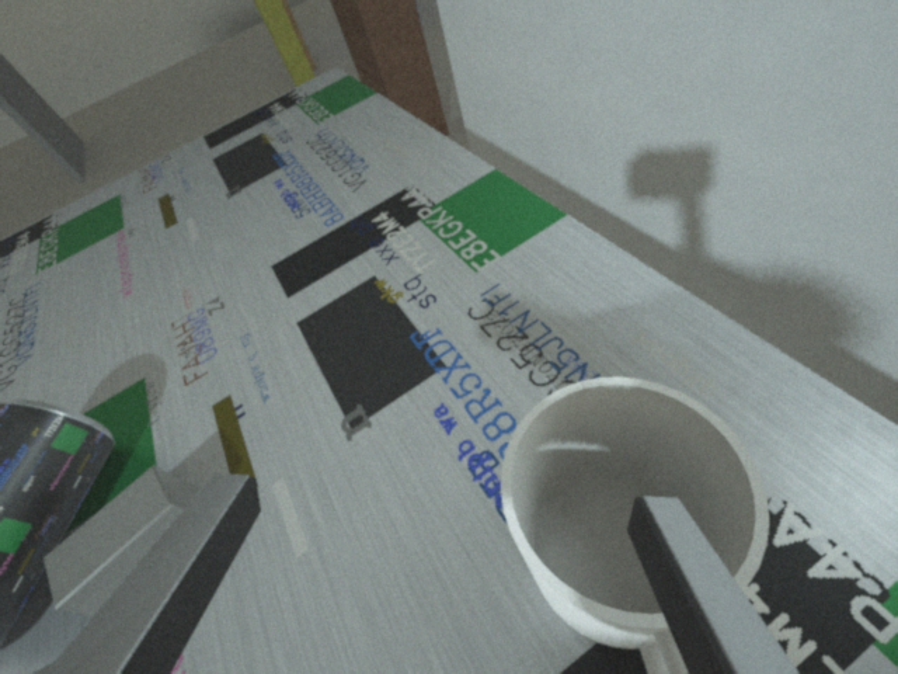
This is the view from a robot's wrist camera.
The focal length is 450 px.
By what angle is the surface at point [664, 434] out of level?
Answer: 90 deg.
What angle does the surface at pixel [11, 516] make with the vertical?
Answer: 21 deg.
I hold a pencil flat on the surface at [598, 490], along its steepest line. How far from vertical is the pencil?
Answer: 90 deg.
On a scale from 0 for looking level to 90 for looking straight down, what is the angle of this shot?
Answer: 50 deg.
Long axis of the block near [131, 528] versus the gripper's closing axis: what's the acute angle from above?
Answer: 47 deg.
